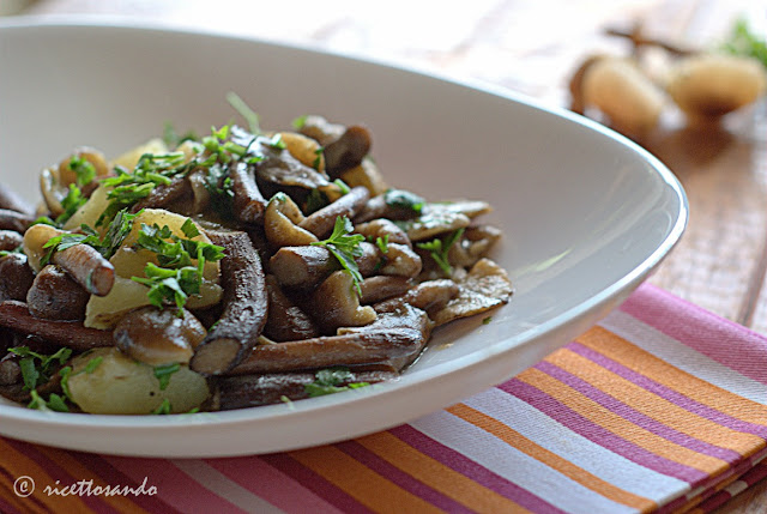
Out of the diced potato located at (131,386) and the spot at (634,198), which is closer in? the diced potato located at (131,386)
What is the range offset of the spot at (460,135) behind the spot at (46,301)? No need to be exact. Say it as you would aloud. twelve centimetres
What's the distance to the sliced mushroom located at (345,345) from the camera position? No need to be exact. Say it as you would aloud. thirty-two centimetres
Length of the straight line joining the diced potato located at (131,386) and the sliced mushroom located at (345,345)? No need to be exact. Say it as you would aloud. five centimetres
